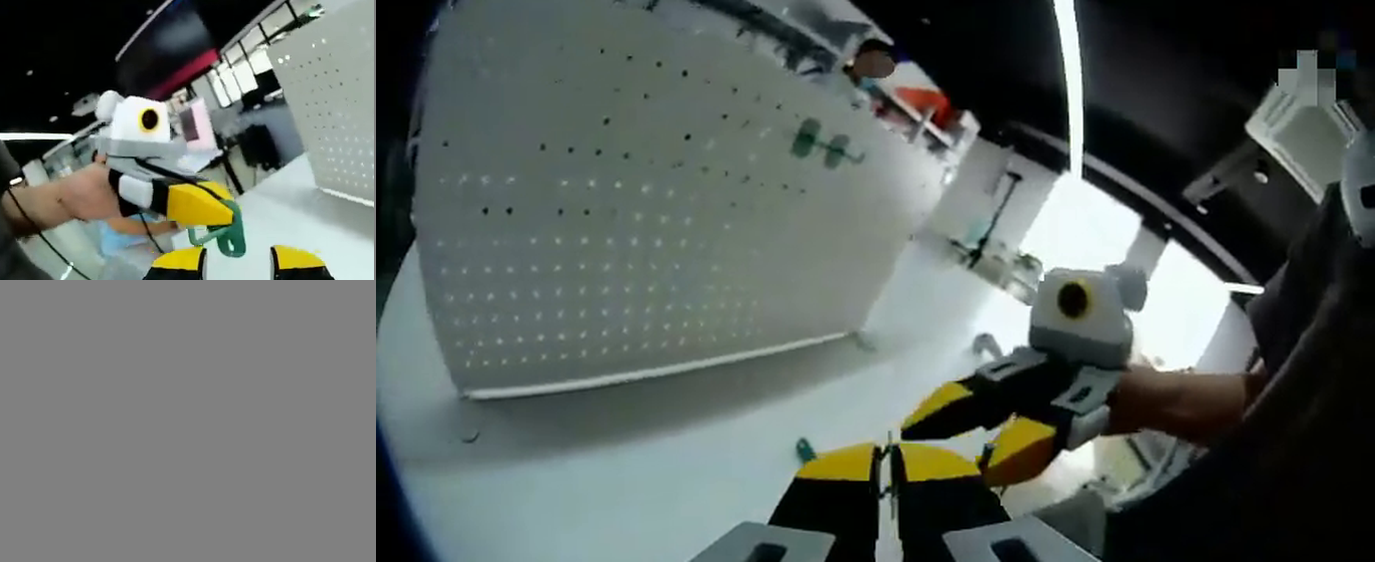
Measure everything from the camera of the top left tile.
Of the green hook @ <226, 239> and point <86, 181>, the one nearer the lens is the green hook @ <226, 239>.
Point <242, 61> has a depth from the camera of 5.16m.
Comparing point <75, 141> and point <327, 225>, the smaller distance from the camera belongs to point <327, 225>.
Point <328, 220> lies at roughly 0.34m from the camera.
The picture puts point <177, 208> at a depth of 0.15m.
